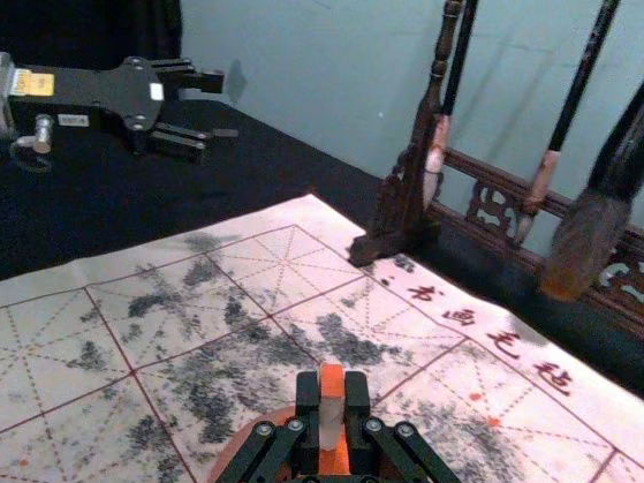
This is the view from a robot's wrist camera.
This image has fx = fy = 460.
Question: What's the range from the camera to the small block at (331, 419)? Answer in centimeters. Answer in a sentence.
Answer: The depth is 15.1 cm.

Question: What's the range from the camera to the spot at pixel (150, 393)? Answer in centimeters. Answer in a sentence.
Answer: The depth is 25.6 cm.

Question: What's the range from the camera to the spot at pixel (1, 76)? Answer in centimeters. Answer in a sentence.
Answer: The depth is 27.7 cm.

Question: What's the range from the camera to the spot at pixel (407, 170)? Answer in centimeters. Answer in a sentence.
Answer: The depth is 36.9 cm.

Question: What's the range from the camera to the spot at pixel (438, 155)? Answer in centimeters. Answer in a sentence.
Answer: The depth is 34.0 cm.

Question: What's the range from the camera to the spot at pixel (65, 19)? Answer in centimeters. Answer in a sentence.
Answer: The depth is 79.6 cm.

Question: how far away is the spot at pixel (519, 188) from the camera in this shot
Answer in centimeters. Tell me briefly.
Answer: 30.5 cm, roughly.

